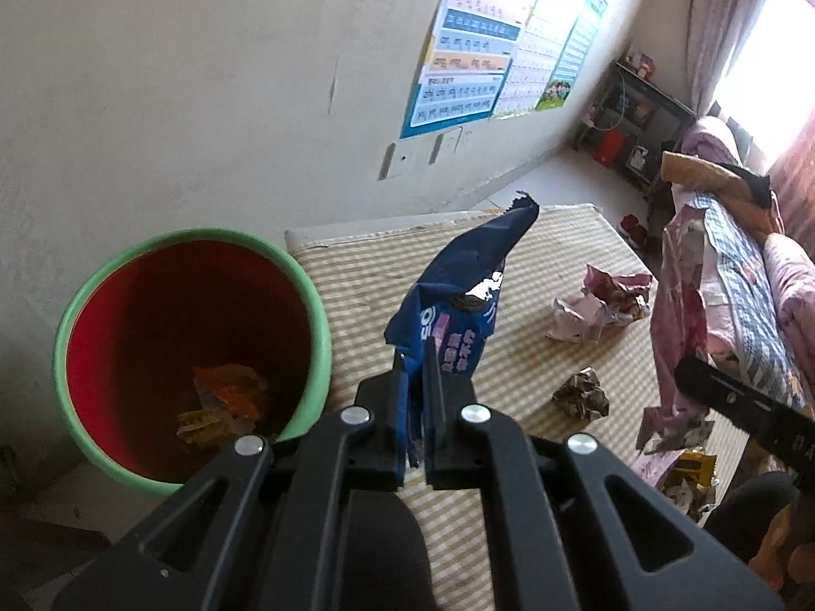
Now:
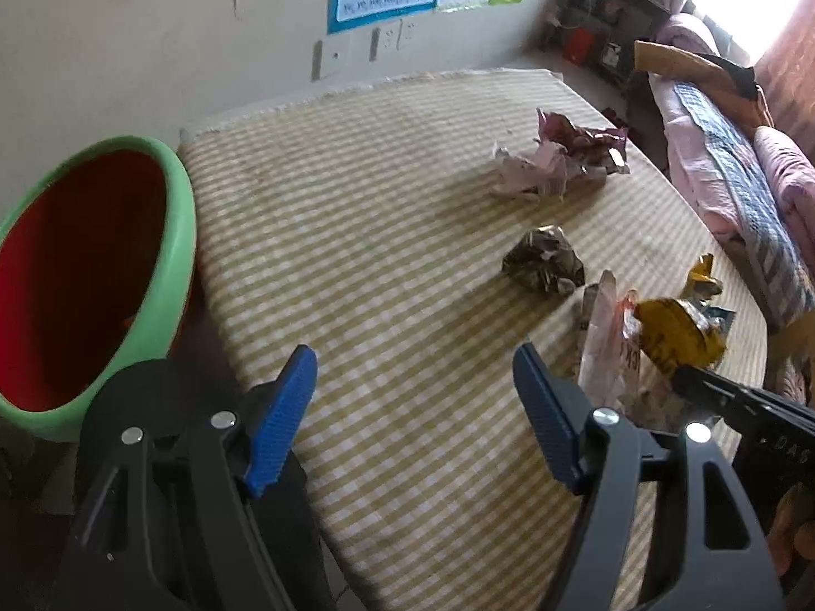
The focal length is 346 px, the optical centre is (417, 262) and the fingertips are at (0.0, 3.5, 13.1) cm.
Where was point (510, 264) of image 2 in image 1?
[558, 397]
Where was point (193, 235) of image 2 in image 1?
[330, 356]
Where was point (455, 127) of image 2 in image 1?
[520, 272]
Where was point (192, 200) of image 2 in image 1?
[326, 325]
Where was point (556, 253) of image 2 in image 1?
[591, 393]
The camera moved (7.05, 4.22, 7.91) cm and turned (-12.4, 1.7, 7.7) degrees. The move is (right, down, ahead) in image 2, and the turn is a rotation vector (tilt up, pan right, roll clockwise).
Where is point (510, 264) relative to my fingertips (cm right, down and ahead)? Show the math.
Match in image 1: (558, 397)
Lens distortion: too large to triangulate
Estimated depth ≈ 22.5 cm
Right of the camera ≈ 6.2 cm
Down from the camera ≈ 0.1 cm
From the fingertips = (right, down, depth) − fingertips = (6.2, 0.1, 22.5) − (0.0, 3.5, 13.1) = (6.2, -3.4, 9.4) cm
If I closed now, would that point be between the fingertips? no
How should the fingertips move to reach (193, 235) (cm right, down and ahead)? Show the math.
Match in image 1: (330, 356)
Lens distortion: too large to triangulate
Estimated depth ≈ 18.3 cm
Right of the camera ≈ -14.0 cm
Down from the camera ≈ -1.7 cm
From the fingertips = (right, down, depth) − fingertips = (-14.0, -1.7, 18.3) − (0.0, 3.5, 13.1) = (-14.0, -5.2, 5.2) cm
If I closed now, would that point be between the fingertips? no
